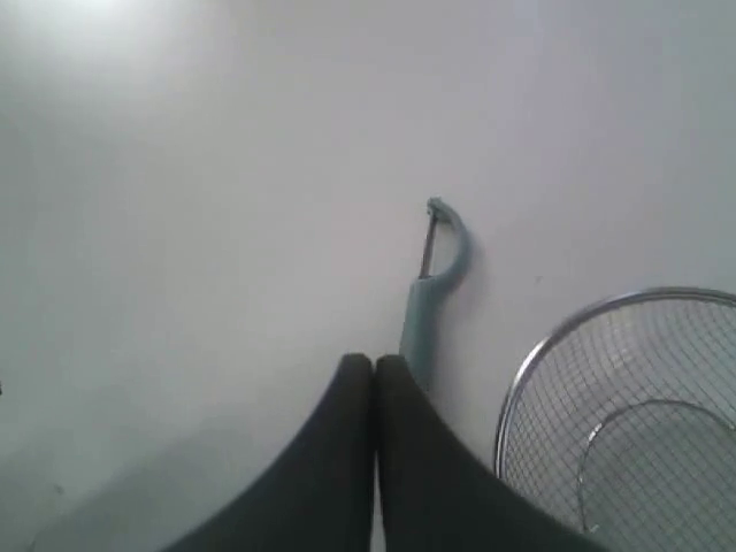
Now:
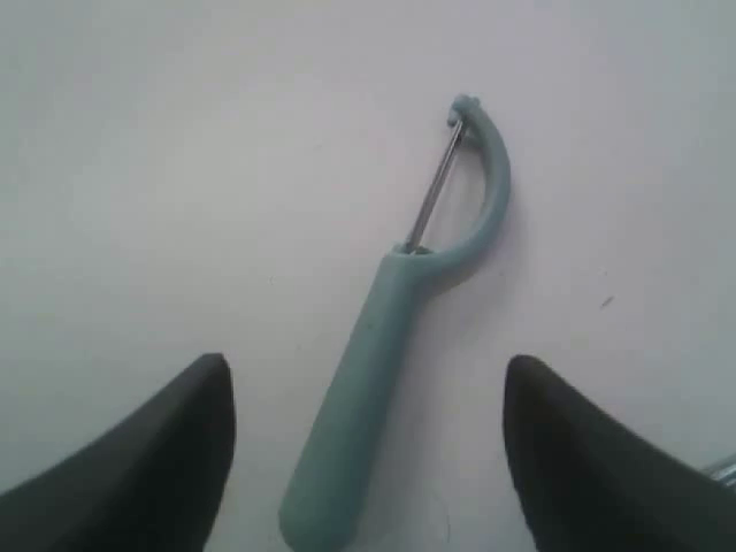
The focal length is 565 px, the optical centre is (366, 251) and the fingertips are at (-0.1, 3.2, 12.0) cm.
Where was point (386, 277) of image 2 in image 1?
[413, 293]
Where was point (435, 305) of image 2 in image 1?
[447, 300]
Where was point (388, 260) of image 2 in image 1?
[413, 285]
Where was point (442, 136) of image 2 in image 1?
[424, 219]
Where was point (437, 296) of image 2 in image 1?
[447, 295]
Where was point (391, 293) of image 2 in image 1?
[417, 299]
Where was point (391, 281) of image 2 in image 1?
[416, 293]
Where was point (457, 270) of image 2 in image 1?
[452, 282]
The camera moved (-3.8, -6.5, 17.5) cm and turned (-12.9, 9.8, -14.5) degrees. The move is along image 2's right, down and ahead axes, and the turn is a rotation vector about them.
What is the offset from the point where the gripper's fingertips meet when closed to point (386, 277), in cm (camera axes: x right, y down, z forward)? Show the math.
Same point in image 1: (413, 293)
Lens distortion: small
Corrected for the turn = (413, 293) rotated by (12.9, -9.8, 14.5) degrees = (321, 164)
Disparity in y = 164 − 277 = -113 px
Pixels from centre = 164 − 251 = -87 px
Depth = (focal length × move down − pixels from centre × move ahead) / disparity = (565 × (-6.5) − (-87) × 17.5) / (-113) = (-3672.5 − (-1522.5)) / (-113) = -2150 / (-113) = 19.0 cm
Right of the camera = (x − centre x) × depth / focal length = (386 − 366) × 19.0 / 565 = 0.7 cm
Down from the camera = (y − centre y) × depth / focal length = (277 − 251) × 19.0 / 565 = 0.9 cm
Offset = (right, down, depth) − fingertips = (0.7, 0.9, 19.0) − (-0.1, 3.2, 12.0) = (0.8, -2.3, 7.0) cm
Between the fingers? no
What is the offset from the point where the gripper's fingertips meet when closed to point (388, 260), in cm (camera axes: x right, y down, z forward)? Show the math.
Same point in image 1: (413, 285)
Lens distortion: small
Corrected for the turn = (413, 285) rotated by (12.9, -9.8, 14.5) degrees = (323, 156)
Disparity in y = 156 − 260 = -104 px
Pixels from centre = 156 − 251 = -95 px
Depth = (focal length × move down − pixels from centre × move ahead) / disparity = (565 × (-6.5) − (-95) × 17.5) / (-104) = (-3672.5 − (-1662.5)) / (-104) = -2010 / (-104) = 19.3 cm
Right of the camera = (x − centre x) × depth / focal length = (388 − 366) × 19.3 / 565 = 0.8 cm
Down from the camera = (y − centre y) × depth / focal length = (260 − 251) × 19.3 / 565 = 0.3 cm
Offset = (right, down, depth) − fingertips = (0.8, 0.3, 19.3) − (-0.1, 3.2, 12.0) = (0.9, -2.9, 7.3) cm
Between the fingers? no
